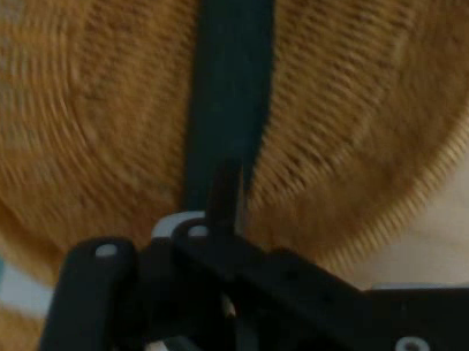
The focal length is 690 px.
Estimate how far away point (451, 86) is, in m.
0.29
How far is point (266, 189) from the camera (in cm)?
32.4
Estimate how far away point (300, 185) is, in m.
0.32
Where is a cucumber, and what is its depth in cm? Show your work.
Pixel: (232, 63)
Opposite edges: (198, 14), (272, 20)
Apparent size = √((272 − 198)² + (20 − 14)²) = 74 px
Actual size ≈ 3.3 cm
Depth = focal length × actual size / apparent size = 690 × 3.3 / 74 = 30.8 cm
